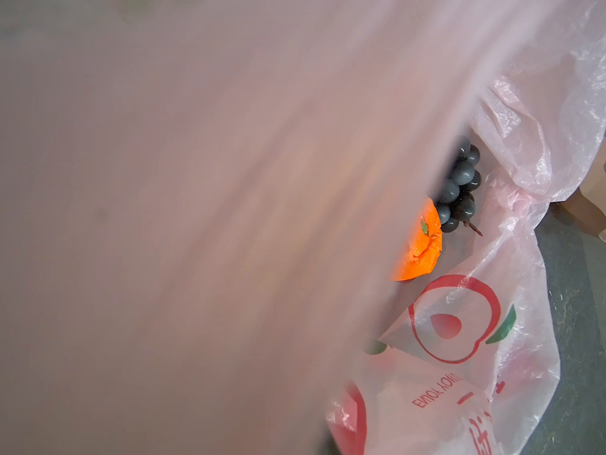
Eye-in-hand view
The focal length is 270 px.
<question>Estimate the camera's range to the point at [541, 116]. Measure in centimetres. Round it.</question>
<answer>about 19 centimetres</answer>
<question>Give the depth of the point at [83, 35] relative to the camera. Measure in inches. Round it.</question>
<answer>about 5 inches</answer>
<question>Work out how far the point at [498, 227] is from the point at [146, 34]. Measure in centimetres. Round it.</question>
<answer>about 27 centimetres</answer>
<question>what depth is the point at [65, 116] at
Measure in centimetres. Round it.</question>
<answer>about 12 centimetres</answer>
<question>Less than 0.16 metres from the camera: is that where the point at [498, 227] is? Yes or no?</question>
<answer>no</answer>
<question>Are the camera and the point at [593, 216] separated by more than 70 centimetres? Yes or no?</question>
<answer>no</answer>
